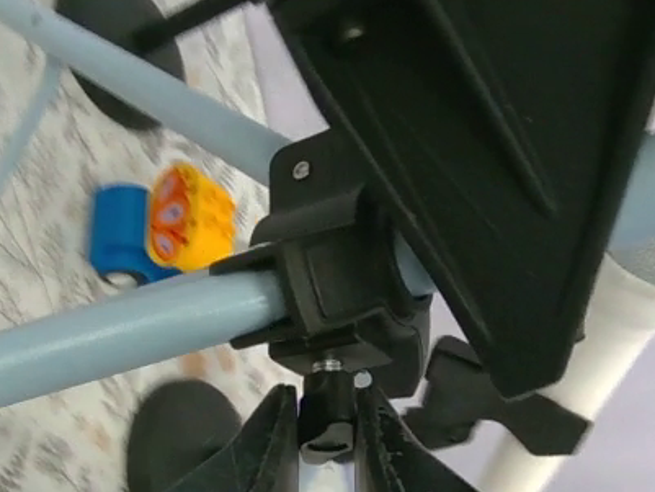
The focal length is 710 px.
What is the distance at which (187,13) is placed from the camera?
1.516 feet

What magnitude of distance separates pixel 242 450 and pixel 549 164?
67mm

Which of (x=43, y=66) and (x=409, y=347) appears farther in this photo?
(x=43, y=66)

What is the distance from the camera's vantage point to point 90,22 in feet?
1.505

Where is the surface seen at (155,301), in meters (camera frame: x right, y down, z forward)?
(-0.030, 0.010, 0.125)

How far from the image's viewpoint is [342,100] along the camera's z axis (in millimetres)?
120

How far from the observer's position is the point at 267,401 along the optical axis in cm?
12.8

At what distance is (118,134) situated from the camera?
0.472 metres

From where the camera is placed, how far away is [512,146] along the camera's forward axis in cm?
11.6

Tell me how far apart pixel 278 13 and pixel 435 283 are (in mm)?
53

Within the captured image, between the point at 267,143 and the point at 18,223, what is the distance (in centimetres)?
25.8

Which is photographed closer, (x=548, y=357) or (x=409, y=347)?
(x=548, y=357)

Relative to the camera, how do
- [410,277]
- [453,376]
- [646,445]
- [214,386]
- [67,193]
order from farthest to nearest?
[646,445] > [214,386] > [67,193] > [453,376] > [410,277]

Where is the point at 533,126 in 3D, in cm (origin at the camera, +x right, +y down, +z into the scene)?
(3.3, -1.9, 11.7)

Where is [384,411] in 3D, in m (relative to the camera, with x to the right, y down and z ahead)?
(0.010, 0.028, 0.119)

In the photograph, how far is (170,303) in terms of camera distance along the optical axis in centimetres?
12.5

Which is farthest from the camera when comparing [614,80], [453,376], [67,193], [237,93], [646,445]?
[237,93]

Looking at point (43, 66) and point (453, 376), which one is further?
point (43, 66)

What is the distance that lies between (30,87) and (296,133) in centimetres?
28.4

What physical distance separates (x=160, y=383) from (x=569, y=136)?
1.218 ft

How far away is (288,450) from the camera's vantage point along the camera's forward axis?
0.360 feet

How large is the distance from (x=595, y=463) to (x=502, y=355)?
47.5 cm

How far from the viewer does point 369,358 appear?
0.477 ft
